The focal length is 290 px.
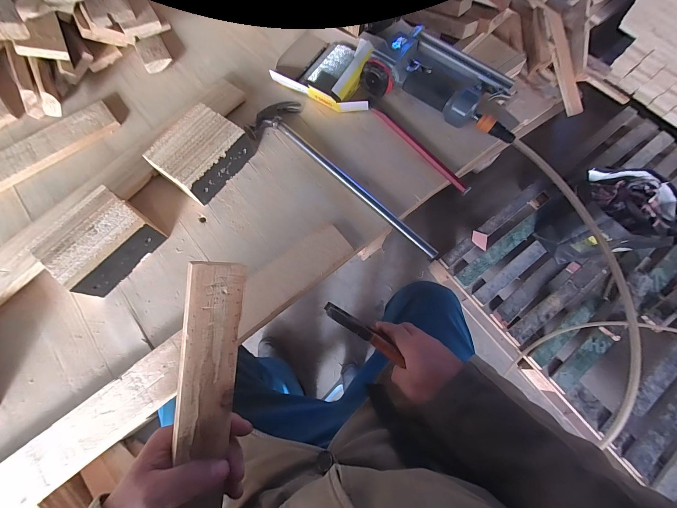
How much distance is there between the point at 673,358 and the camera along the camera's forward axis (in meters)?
0.842

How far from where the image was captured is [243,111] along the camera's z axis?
509 millimetres

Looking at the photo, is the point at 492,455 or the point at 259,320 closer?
the point at 492,455

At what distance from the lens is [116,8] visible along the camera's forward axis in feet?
1.556

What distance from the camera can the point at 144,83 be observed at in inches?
20.79

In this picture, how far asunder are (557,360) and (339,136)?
0.895 m

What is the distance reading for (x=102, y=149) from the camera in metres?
0.480

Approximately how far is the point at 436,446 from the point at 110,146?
65.6cm

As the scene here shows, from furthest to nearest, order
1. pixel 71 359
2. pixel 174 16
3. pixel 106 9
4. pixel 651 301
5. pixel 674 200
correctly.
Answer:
pixel 651 301, pixel 674 200, pixel 174 16, pixel 106 9, pixel 71 359

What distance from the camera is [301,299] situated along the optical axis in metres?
1.013

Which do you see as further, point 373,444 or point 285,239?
point 285,239

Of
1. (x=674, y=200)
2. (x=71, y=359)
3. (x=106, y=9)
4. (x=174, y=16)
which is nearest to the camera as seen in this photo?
(x=71, y=359)

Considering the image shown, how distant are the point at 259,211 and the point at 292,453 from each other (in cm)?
33.1

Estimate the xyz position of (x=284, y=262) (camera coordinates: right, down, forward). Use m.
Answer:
(-0.077, 0.012, 0.414)

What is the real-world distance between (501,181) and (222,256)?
3.763ft

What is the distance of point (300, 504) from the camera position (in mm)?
234

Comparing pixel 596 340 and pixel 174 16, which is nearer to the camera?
pixel 174 16

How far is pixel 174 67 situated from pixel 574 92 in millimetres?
1198

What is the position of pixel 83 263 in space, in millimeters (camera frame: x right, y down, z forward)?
(-316, 11, 361)

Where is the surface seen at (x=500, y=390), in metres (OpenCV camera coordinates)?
(0.185, 0.156, 0.333)

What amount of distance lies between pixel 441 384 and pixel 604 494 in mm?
156

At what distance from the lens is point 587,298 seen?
90.7cm

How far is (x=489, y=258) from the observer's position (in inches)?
37.32
